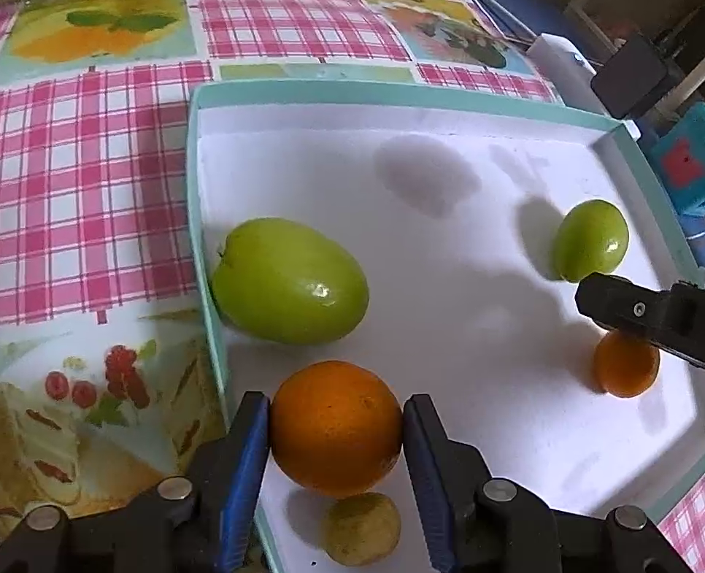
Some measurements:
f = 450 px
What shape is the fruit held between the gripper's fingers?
Round, like a ball
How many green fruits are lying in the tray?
Two
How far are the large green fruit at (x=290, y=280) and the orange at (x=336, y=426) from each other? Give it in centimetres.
Approx. 4.5 cm
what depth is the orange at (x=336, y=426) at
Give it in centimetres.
Approx. 10.7 cm
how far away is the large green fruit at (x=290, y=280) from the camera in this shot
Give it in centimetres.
Approx. 13.0 cm
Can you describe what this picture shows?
A black gripper holds an orange fruit over a white tray with a pale green rim, which holds other green, orange and yellowish-brown fruits and sits on a pink checked tablecloth with food pictures.
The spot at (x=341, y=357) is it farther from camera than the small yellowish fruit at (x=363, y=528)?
Yep
